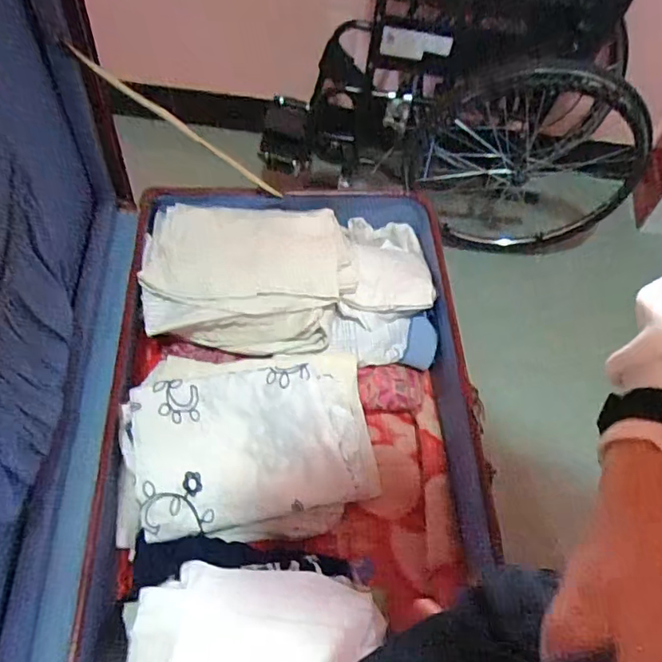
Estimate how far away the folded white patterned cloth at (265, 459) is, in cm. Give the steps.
Opposite edges: (120, 449), (373, 449)
True size ≈ 31.9 cm
Apparent size = 373 - 120 = 253 px
Focal length ≈ 540 px
Depth = focal length · true size / apparent size = 540 · 31.9 / 253 = 68.1 cm
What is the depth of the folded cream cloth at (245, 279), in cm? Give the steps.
Opposite edges: (137, 276), (353, 276)
True size ≈ 30.6 cm
Apparent size = 353 - 137 = 216 px
Depth = focal length · true size / apparent size = 540 · 30.6 / 216 = 76.5 cm
